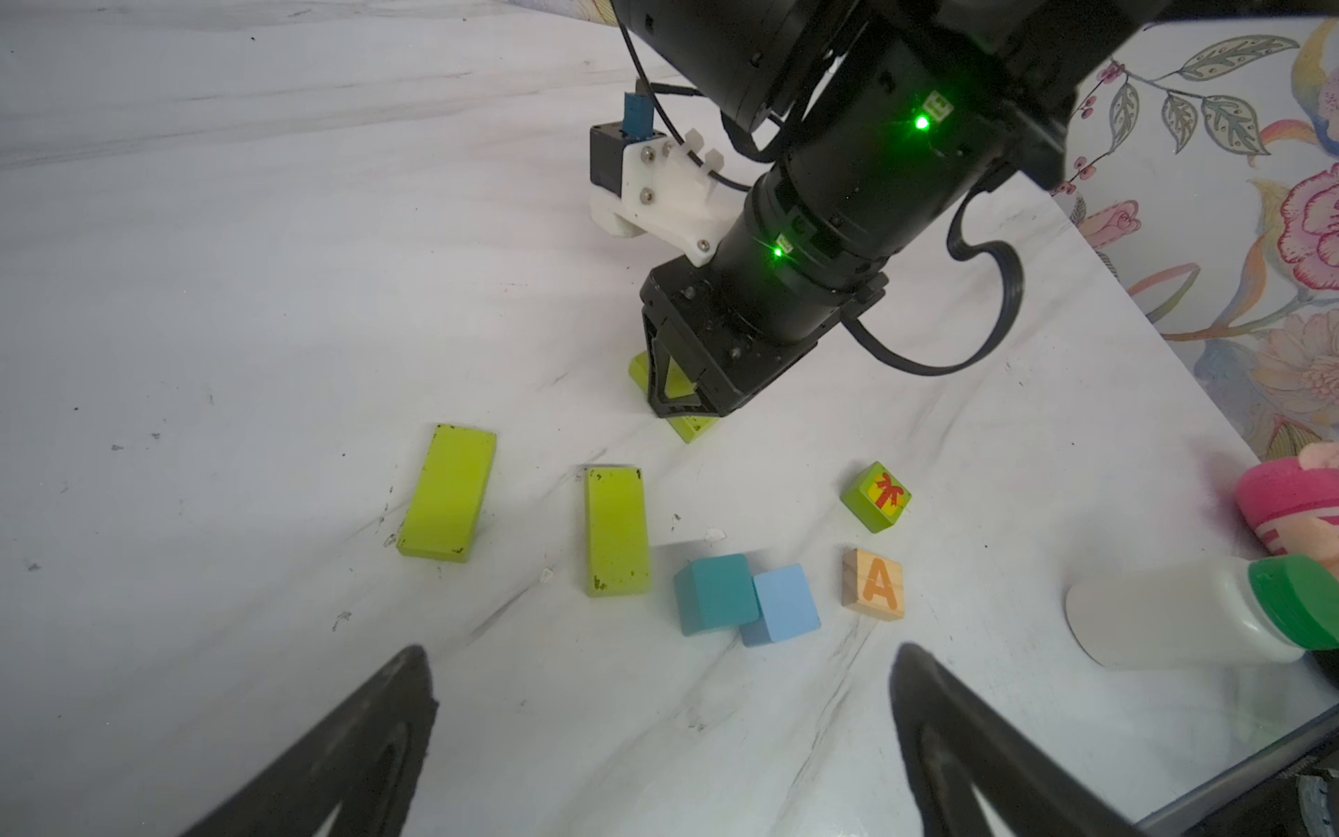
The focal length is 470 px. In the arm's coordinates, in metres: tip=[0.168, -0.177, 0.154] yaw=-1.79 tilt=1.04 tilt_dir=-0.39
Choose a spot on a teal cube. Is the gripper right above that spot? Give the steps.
Teal cube: at (713, 585)
Where the gripper would land: (569, 698)
Error right in the image ≈ 0.060 m
Error up in the image ≈ 0.043 m
Image right, in the arm's axes = (cos(yaw), sin(yaw)) = (cos(-1.79), sin(-1.79)) = (-0.217, -0.976)
Image up, in the arm's axes = (-sin(yaw), cos(yaw)) = (0.976, -0.217)
Move = error right * image right + error up * image up = 0.060 * (-0.217, -0.976) + 0.043 * (0.976, -0.217) = (0.029, -0.068) m
New position = tip + move = (0.168, -0.177) + (0.029, -0.068) = (0.197, -0.245) m
Distance to move = sqrt(0.029^2 + (-0.068)^2) = 0.074 m
Lined up (within 0.02 m)? 0.074 >= 0.02, so no
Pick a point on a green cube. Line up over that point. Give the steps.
Green cube: at (434, 533)
Where the gripper would land: (569, 698)
Error right in the image ≈ -0.069 m
Error up in the image ≈ 0.061 m
Image right, in the arm's axes = (cos(yaw), sin(yaw)) = (cos(-1.79), sin(-1.79)) = (-0.217, -0.976)
Image up, in the arm's axes = (-sin(yaw), cos(yaw)) = (0.976, -0.217)
Move = error right * image right + error up * image up = -0.069 * (-0.217, -0.976) + 0.061 * (0.976, -0.217) = (0.075, 0.054) m
New position = tip + move = (0.168, -0.177) + (0.075, 0.054) = (0.243, -0.123) m
Distance to move = sqrt(0.075^2 + 0.054^2) = 0.092 m
Lined up to begin with (within 0.02 m)? 0.092 >= 0.02, so no
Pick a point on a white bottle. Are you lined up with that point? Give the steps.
White bottle: at (1220, 612)
Where the gripper would land: (569, 698)
Error right in the image ≈ 0.317 m
Error up in the image ≈ 0.032 m
Image right, in the arm's axes = (cos(yaw), sin(yaw)) = (cos(-1.79), sin(-1.79)) = (-0.217, -0.976)
Image up, in the arm's axes = (-sin(yaw), cos(yaw)) = (0.976, -0.217)
Move = error right * image right + error up * image up = 0.317 * (-0.217, -0.976) + 0.032 * (0.976, -0.217) = (-0.038, -0.316) m
New position = tip + move = (0.168, -0.177) + (-0.038, -0.316) = (0.130, -0.493) m
Distance to move = sqrt((-0.038)^2 + (-0.316)^2) = 0.318 m
Lined up (within 0.02 m)? 0.318 >= 0.02, so no
